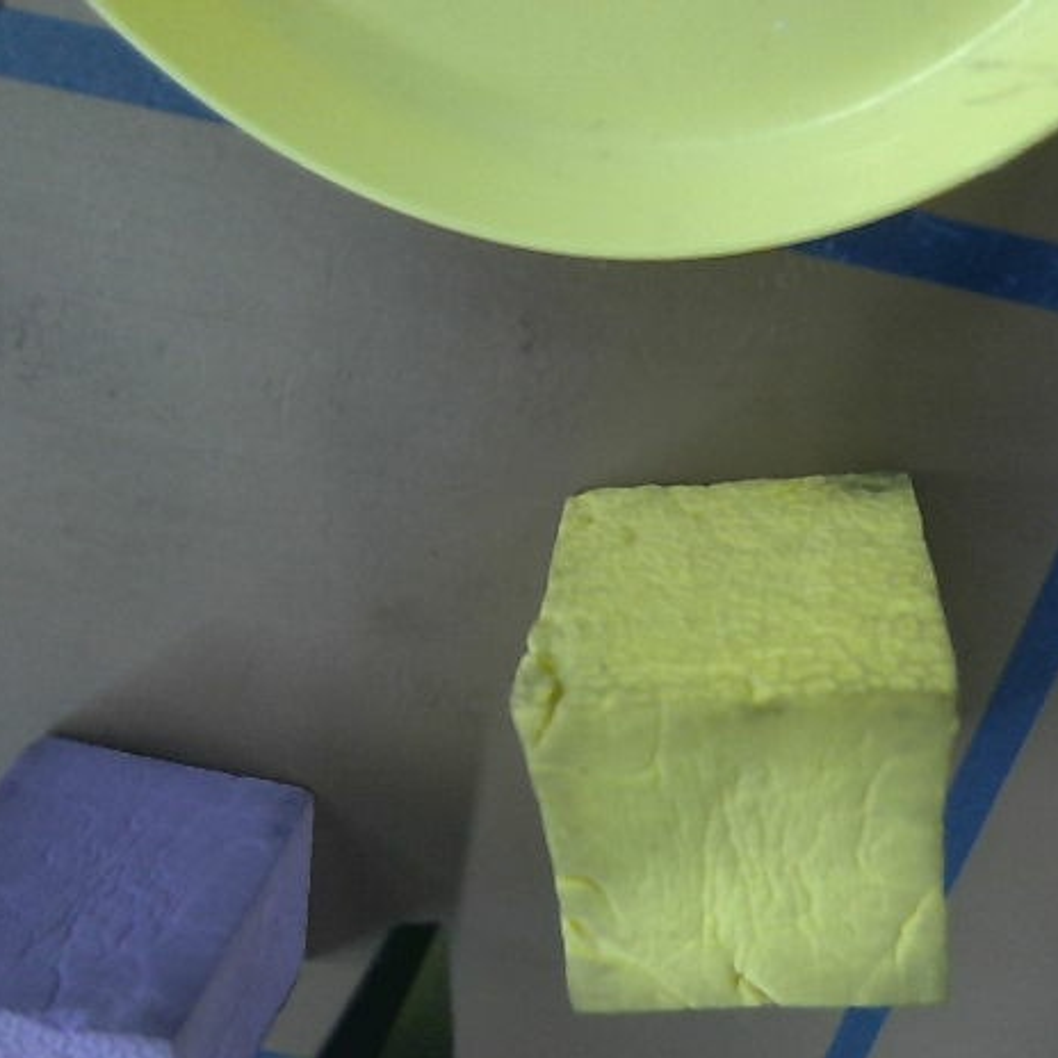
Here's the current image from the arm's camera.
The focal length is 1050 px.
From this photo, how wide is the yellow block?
~0.056 m.

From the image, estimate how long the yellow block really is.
~0.083 m.

